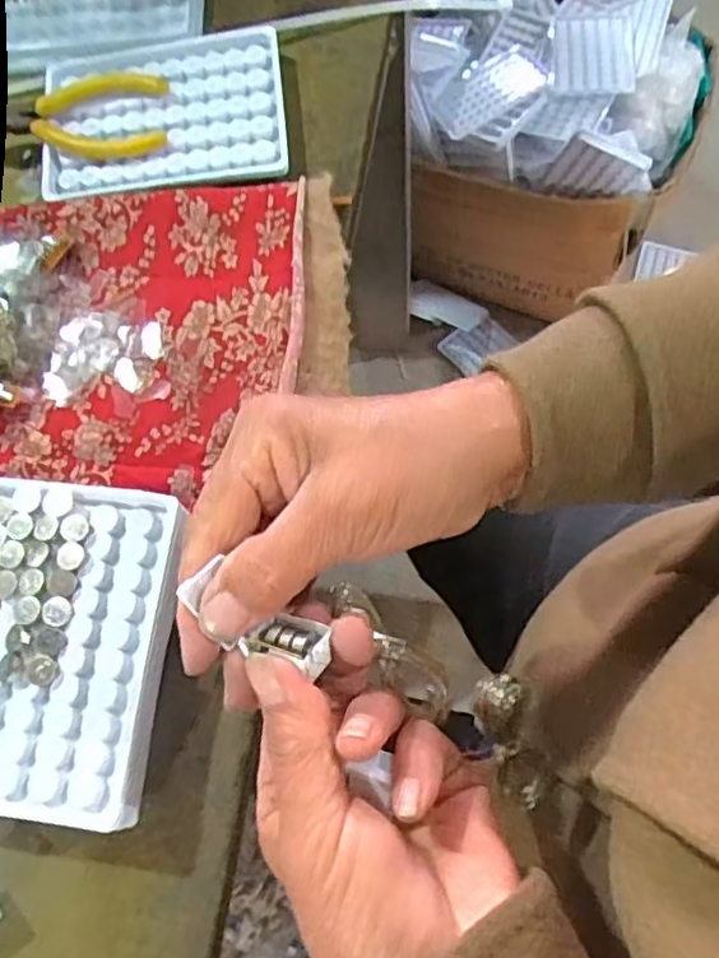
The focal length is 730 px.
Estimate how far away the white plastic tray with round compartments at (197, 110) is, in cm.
39.4
